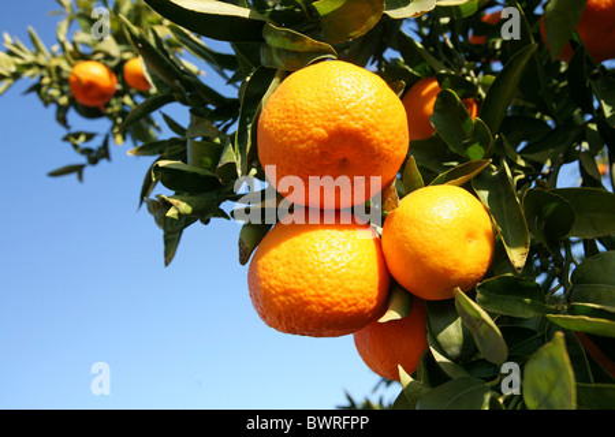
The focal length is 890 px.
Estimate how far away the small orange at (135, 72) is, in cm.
86.1
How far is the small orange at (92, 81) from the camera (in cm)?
86.4
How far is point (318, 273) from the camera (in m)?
0.388
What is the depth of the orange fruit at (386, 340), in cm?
40.5
